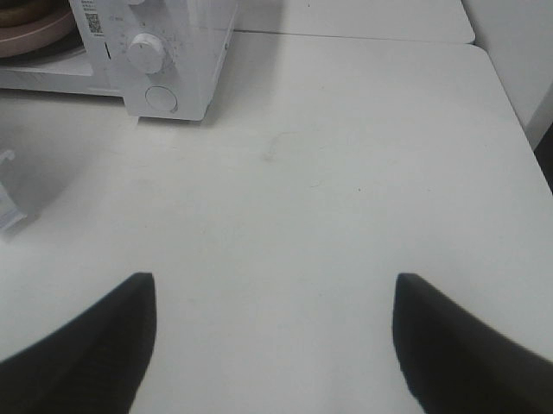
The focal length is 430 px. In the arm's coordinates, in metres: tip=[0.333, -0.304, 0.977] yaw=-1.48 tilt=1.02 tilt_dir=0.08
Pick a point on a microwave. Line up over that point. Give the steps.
Microwave: at (177, 52)
Spot straight below the gripper: below the picture
Gap right in the picture ~ -0.095 m
Gap up in the picture ~ 0.345 m
Picture right, in the arm's axes = (cos(yaw), sin(yaw)) = (cos(-1.48), sin(-1.48)) = (0.091, -0.996)
Picture up, in the arm's axes = (-sin(yaw), cos(yaw)) = (0.996, 0.091)
Move = gap right * picture right + gap up * picture up = -0.095 * (0.091, -0.996) + 0.345 * (0.996, 0.091) = (0.335, 0.126) m
Target = tip + move = (0.333, -0.304) + (0.335, 0.126) = (0.668, -0.178) m
Length of the move = sqrt(0.335**2 + 0.126**2) = 0.358 m
Lined up before the move (within 0.02 m)? 0.358 >= 0.02, so no
